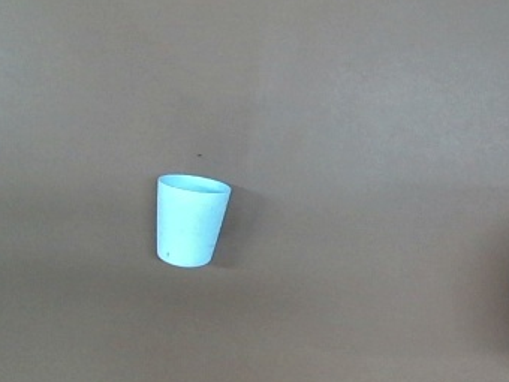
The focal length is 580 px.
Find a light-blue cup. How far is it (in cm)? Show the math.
Location: (192, 202)
Endpoints: (157, 220), (222, 220)
Size in the image = 222 − 157 = 65 px
True size ≈ 6.6 cm
Depth = focal length × true size / size in the image = 580 × 6.6 / 65 = 58.9 cm
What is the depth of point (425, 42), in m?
0.63
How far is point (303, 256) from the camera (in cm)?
64.5
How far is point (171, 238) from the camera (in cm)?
58.9
